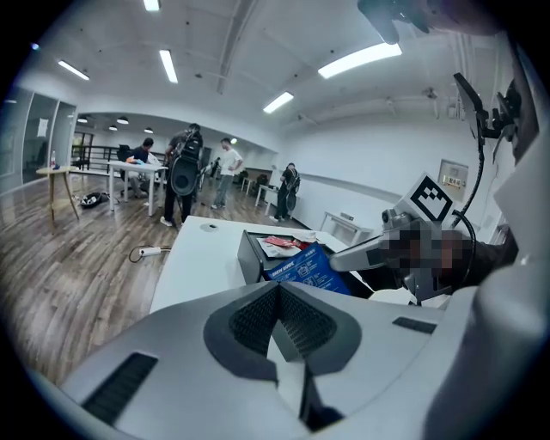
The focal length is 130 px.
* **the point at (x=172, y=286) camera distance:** 0.18 m
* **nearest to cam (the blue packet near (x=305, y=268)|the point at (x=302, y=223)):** the blue packet near (x=305, y=268)
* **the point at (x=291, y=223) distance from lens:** 3.49 m
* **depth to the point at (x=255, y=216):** 3.16 m
